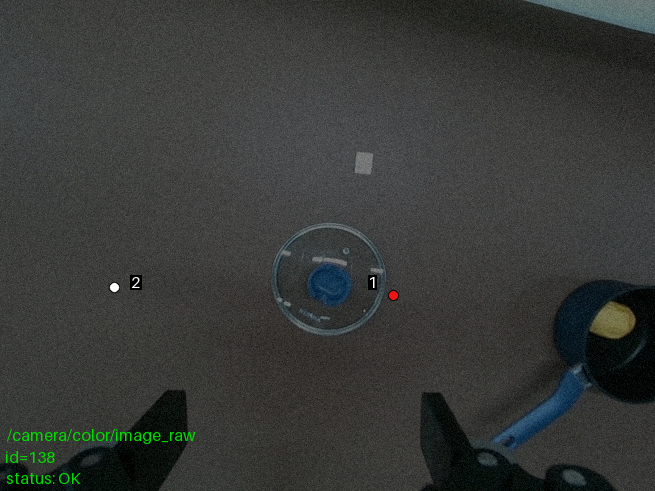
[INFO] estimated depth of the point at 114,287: 23.5 inches
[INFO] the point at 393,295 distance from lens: 24.0 inches
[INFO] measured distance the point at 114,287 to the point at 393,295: 16.7 inches
